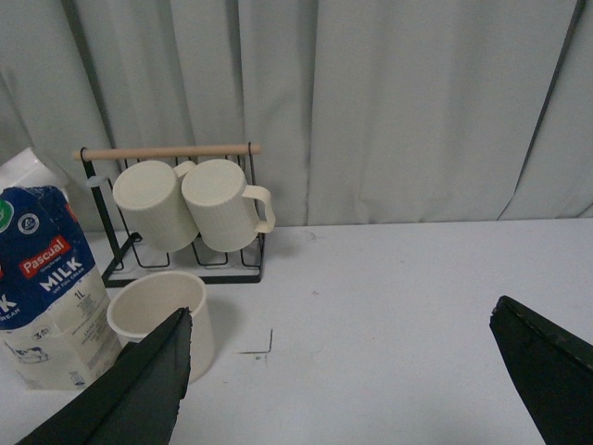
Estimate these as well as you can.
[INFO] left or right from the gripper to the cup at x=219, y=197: left
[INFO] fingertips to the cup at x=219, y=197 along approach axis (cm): 30.4
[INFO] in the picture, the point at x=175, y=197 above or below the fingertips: above
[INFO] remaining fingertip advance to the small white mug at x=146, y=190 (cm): 31.3
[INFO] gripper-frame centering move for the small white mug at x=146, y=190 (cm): left 18.3; down 10.7
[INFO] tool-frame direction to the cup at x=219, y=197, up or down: down
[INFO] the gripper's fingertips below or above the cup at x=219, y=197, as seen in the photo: below
